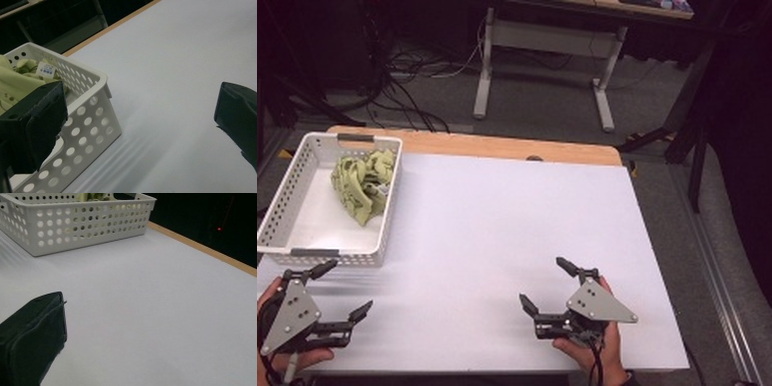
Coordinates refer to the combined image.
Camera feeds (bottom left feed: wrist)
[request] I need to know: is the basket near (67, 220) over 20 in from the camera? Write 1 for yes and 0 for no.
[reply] 0
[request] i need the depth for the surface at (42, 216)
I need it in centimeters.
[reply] Approximately 32.6 cm
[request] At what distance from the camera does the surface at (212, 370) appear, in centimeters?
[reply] Approximately 21.8 cm
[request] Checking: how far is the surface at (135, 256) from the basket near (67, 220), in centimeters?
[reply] Approximately 13.2 cm
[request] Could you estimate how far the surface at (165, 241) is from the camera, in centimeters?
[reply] Approximately 50.5 cm
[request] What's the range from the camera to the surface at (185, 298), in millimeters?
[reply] Approximately 319 mm
